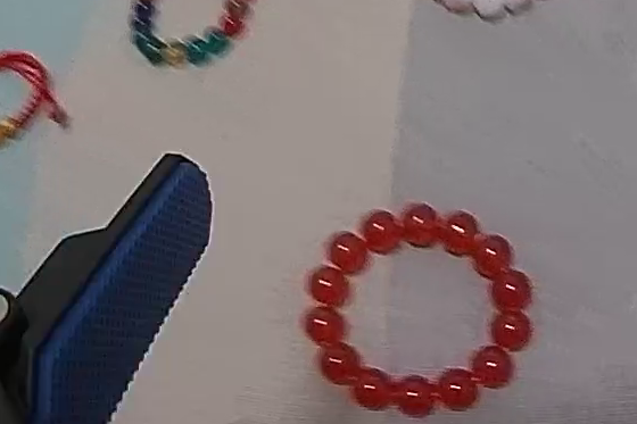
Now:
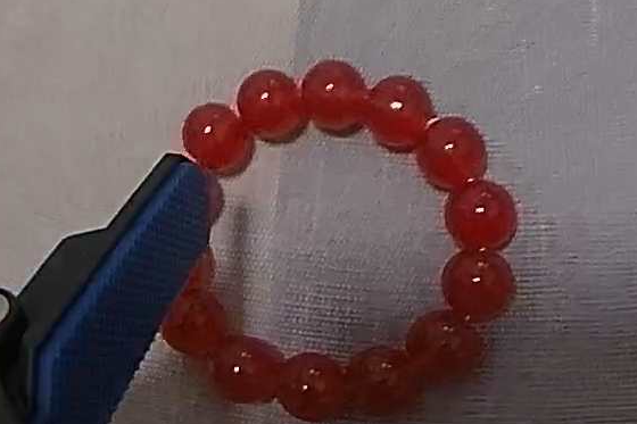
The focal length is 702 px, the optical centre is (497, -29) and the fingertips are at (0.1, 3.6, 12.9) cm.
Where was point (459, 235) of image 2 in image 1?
[499, 305]
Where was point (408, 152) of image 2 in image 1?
[466, 255]
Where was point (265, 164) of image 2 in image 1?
[377, 267]
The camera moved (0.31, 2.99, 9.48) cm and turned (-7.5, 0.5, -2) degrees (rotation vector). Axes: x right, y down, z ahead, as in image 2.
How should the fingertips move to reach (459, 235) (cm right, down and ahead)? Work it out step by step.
Same point in image 1: (499, 305)
Lens distortion: too large to triangulate
Depth by eye ≈ 12.6 cm
Right of the camera ≈ -0.7 cm
Down from the camera ≈ 5.0 cm
Offset = (right, down, depth) − fingertips = (-0.7, 5.0, 12.6) − (0.1, 3.6, 12.9) = (-0.8, 1.4, -0.3) cm
Between the fingers? maybe
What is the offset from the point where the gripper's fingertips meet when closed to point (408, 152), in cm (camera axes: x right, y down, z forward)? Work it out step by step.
Same point in image 1: (466, 255)
Lens distortion: large, but it has little effect on this depth
With the camera's turn undone = (466, 255) rotated by (7.5, -0.5, 2) degrees = (453, 152)
Disparity in x = 453 − 408 = 45 px
Pixels from centre = 453 − 497 = -44 px
Depth = (focal length × move right − pixels from centre × move ahead) ÷ disparity = (702 × 0.31 − (-44) × 9.48) ÷ 45 = (217.62 − (-417.12)) ÷ 45 = 634.74 ÷ 45 = 14.1 cm
Right of the camera ≈ -1.8 cm
Down from the camera ≈ 3.8 cm
Offset = (right, down, depth) − fingertips = (-1.8, 3.8, 14.1) − (0.1, 3.6, 12.9) = (-1.9, 0.2, 1.2) cm
Between the fingers? maybe
